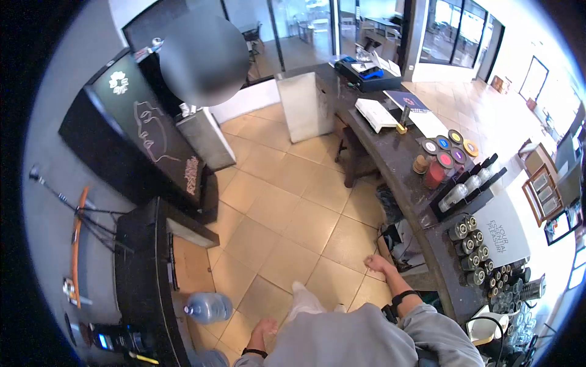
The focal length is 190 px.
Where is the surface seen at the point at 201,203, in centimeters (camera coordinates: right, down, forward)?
(-97.2, 16.4, 150.7)

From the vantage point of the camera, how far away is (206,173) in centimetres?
172.8

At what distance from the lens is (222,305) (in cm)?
116.5

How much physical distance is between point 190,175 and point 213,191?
45.2 centimetres

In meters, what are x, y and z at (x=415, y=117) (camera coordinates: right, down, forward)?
(0.611, -0.390, 0.903)

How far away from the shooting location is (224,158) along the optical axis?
1939 millimetres

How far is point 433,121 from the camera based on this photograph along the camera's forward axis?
36.79 inches

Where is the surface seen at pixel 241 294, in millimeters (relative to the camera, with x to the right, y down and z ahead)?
(-587, 947, 1380)

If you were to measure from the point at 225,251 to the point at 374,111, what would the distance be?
168.9cm

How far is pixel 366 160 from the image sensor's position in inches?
65.56

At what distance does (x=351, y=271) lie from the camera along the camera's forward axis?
4.715 feet

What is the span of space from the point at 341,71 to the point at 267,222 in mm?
1468

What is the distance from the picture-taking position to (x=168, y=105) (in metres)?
1.27

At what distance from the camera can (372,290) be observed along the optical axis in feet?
4.27

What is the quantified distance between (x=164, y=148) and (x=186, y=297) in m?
1.09

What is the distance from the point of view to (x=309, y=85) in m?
1.53
